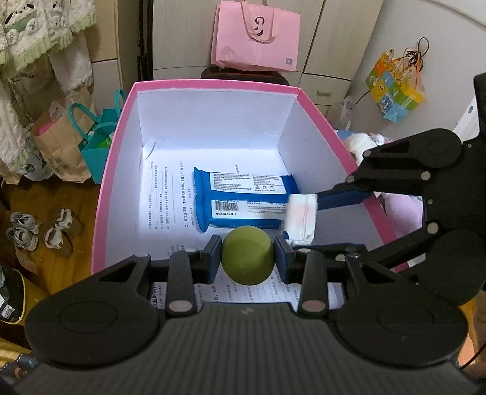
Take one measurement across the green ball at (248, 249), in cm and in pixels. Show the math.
Real size ≈ 4.0 cm
Edge pixels: (248, 225), (248, 285)
Apparent size = 285 − 225 = 60 px
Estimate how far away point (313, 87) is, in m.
1.085
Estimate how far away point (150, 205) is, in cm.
24.4
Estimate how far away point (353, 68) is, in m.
1.022
